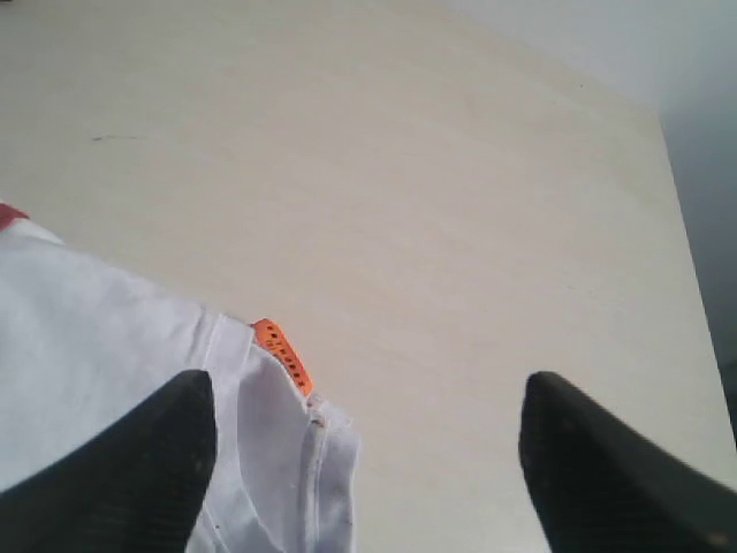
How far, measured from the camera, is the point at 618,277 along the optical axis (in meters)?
0.456

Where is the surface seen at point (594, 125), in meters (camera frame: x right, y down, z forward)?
(0.223, -0.126, 0.560)

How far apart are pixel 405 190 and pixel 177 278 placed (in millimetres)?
175

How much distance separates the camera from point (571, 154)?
20.35 inches

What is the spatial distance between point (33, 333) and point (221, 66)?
0.217 meters

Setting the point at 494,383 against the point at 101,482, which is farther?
the point at 494,383

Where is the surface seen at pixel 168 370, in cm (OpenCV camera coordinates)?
(-9.5, 5.6, 27.5)

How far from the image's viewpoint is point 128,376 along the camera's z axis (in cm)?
26.6

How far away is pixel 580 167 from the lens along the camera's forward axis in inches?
20.18

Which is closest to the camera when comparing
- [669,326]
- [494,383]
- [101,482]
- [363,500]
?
[101,482]

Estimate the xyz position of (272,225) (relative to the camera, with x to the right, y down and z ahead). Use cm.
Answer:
(-5.7, -1.7, 34.2)

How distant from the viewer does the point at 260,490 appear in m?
0.265

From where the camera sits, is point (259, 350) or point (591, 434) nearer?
point (591, 434)

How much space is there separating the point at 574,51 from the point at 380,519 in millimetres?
477

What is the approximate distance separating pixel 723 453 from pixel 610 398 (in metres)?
0.100

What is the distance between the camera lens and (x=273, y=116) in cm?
38.7

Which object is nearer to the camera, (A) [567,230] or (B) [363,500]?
(B) [363,500]

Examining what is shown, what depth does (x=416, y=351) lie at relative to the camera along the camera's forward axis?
13.36 inches

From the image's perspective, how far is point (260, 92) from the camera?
1.292 ft

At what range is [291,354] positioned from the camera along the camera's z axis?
1.001ft

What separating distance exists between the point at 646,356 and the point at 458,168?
0.196 m

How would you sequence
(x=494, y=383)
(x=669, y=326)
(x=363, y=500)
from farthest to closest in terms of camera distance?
(x=669, y=326) → (x=494, y=383) → (x=363, y=500)

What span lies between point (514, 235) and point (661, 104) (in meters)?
0.296
